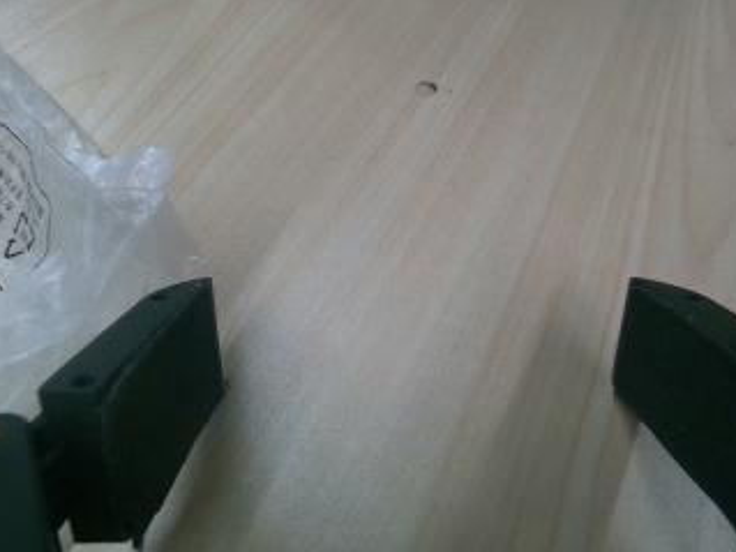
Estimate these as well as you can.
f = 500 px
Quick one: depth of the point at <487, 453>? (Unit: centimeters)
9.7 cm
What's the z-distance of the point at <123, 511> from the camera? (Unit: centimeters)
6.2 cm
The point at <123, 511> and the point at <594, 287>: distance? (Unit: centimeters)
10.2 cm
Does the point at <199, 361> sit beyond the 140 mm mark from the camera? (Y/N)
N
